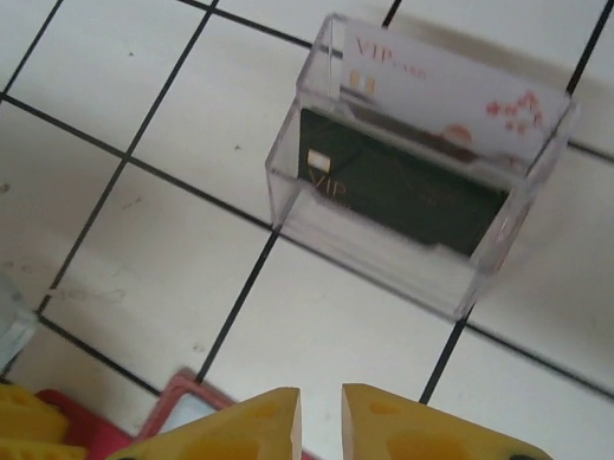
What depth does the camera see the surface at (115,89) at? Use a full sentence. From where the picture was taken, the surface at (115,89) is about 28 cm away.
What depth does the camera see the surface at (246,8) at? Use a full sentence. From where the picture was taken, the surface at (246,8) is about 27 cm away.
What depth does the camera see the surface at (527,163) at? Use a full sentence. From where the picture was taken, the surface at (527,163) is about 19 cm away.
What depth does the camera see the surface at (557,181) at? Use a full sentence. From where the picture was taken, the surface at (557,181) is about 22 cm away.
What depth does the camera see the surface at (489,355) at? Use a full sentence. From where the picture was taken, the surface at (489,355) is about 21 cm away.
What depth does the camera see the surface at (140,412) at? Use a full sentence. From where the picture was taken, the surface at (140,412) is about 23 cm away.
